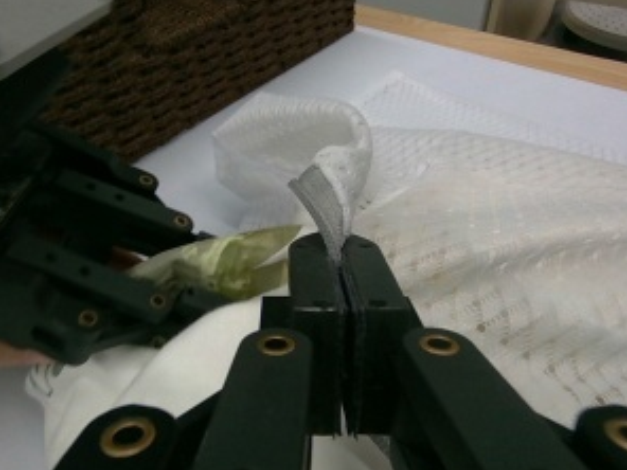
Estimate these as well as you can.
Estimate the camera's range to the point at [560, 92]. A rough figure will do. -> 36 centimetres
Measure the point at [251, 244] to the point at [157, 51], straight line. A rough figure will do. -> 20 centimetres
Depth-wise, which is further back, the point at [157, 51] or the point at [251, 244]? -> The point at [157, 51]
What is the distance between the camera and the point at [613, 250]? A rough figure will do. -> 18 centimetres
